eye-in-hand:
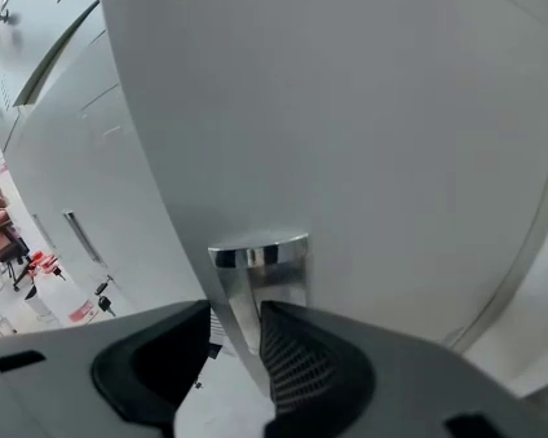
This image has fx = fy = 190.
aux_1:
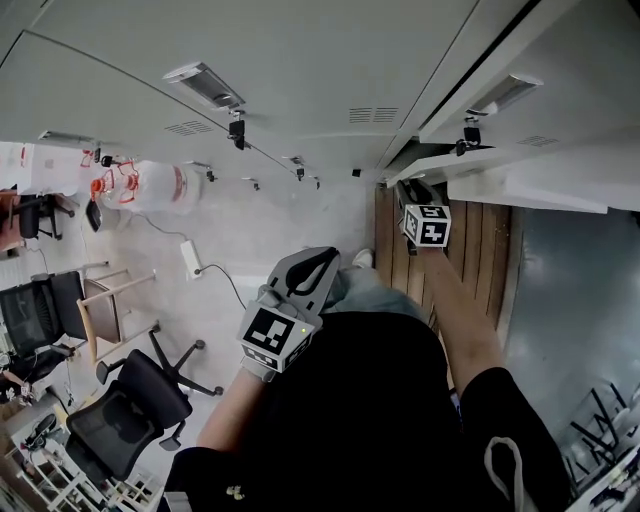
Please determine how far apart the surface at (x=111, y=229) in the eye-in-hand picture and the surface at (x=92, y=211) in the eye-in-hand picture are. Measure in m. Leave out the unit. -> 0.037
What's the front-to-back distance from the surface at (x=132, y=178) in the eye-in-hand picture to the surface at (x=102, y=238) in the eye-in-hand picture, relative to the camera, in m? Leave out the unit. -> 0.053
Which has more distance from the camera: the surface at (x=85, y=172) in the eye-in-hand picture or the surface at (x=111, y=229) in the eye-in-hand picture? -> surface at (x=111, y=229) in the eye-in-hand picture
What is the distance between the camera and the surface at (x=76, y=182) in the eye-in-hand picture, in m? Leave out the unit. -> 0.156
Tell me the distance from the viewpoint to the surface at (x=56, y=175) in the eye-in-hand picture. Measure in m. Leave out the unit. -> 0.159
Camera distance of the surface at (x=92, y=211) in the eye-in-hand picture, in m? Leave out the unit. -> 0.172
